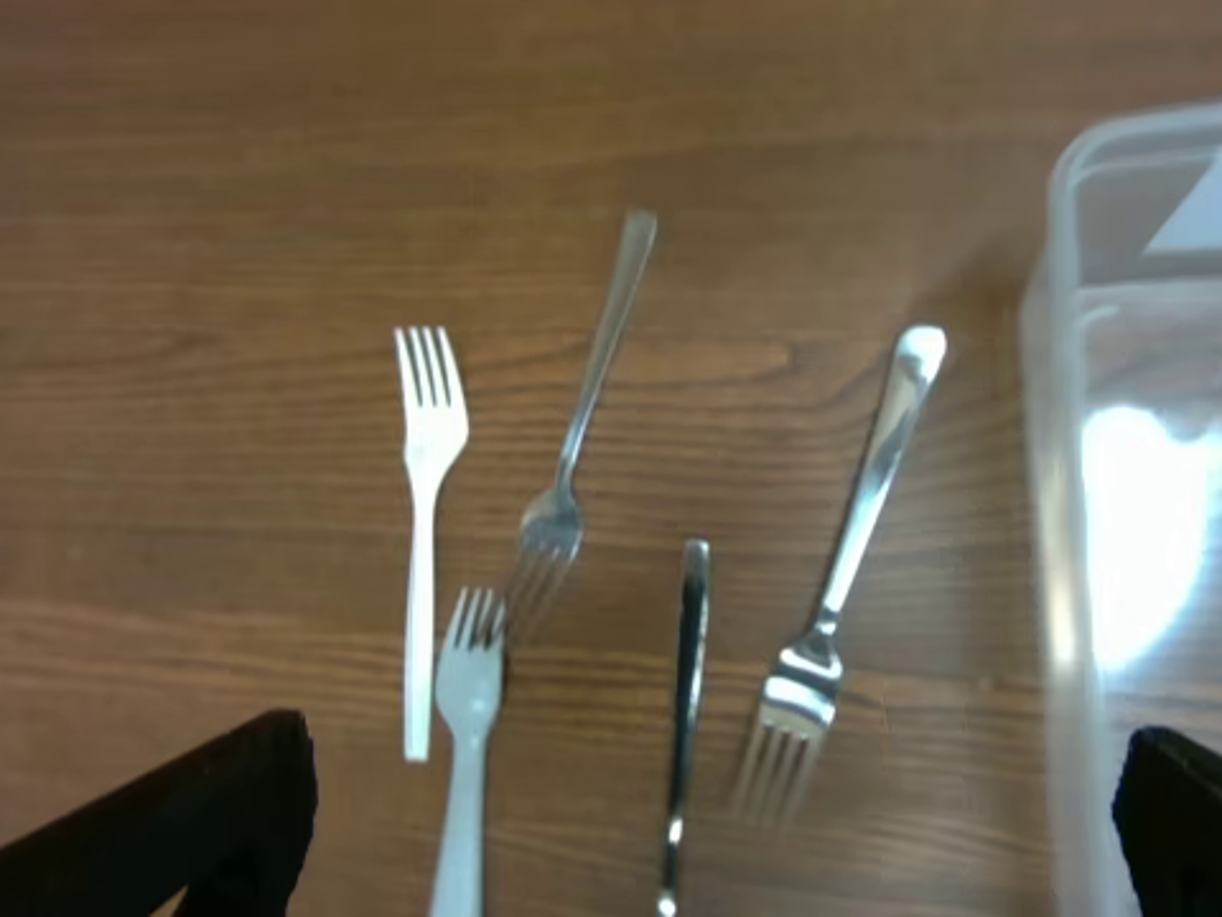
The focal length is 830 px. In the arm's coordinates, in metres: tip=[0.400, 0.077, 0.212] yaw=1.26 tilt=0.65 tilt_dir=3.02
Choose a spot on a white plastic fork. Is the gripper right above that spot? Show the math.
White plastic fork: pixel (431, 385)
Spot straight below the gripper: (796, 655)
Offset right in the picture ≈ -0.149 m
Offset up in the picture ≈ 0.105 m
Picture right, in the arm's axes = (cos(yaw), sin(yaw)) = (cos(1.26), sin(1.26)) = (0.306, 0.952)
Picture up, in the arm's axes = (-sin(yaw), cos(yaw)) = (-0.952, 0.306)
Move = offset right × picture right + offset up × picture up = -0.149 × (0.306, 0.952) + 0.105 × (-0.952, 0.306) = (-0.146, -0.110) m
Target = tip + move = (0.400, 0.077) + (-0.146, -0.110) = (0.254, -0.033) m
Length of the move = √((-0.146)² + (-0.110)²) = 0.183 m
Lined up (within 0.02 m)? 0.183 ≥ 0.02, so no
